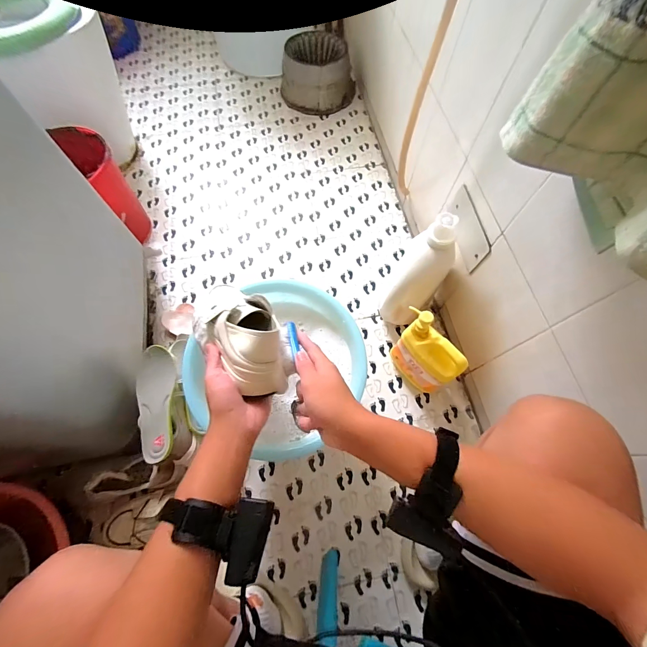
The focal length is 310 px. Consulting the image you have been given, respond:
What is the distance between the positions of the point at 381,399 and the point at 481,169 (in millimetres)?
577

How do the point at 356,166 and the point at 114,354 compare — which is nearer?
the point at 114,354

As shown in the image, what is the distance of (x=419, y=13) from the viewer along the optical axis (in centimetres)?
76.9

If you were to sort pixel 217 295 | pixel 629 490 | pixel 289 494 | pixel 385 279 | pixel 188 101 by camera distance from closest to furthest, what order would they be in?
1. pixel 629 490
2. pixel 217 295
3. pixel 289 494
4. pixel 385 279
5. pixel 188 101

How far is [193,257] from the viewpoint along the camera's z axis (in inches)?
39.54

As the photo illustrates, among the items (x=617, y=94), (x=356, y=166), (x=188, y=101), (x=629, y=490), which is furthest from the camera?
(x=188, y=101)

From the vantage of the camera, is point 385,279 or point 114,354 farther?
point 385,279

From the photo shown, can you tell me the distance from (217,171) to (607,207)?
1135 millimetres

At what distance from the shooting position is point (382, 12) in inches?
37.31

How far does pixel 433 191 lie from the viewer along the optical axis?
82.7 cm

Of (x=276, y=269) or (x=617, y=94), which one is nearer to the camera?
(x=617, y=94)

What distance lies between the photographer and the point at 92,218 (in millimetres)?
628

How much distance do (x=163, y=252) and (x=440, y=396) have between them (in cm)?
95.0

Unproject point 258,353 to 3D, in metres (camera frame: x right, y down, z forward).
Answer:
(-0.080, 0.038, 0.386)

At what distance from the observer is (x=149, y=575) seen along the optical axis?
264mm

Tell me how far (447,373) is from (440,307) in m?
0.29

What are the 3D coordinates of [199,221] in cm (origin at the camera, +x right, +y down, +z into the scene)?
(-42.4, -34.9, 106.4)

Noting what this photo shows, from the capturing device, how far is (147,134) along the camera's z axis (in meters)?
1.21

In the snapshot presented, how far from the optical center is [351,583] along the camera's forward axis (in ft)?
2.20

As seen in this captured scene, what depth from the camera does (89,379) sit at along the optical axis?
0.64m

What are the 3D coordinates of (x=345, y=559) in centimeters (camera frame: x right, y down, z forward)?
(4.8, 52.1, 68.7)

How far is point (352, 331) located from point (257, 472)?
43.3 centimetres

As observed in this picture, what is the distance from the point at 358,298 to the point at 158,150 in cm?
95.8
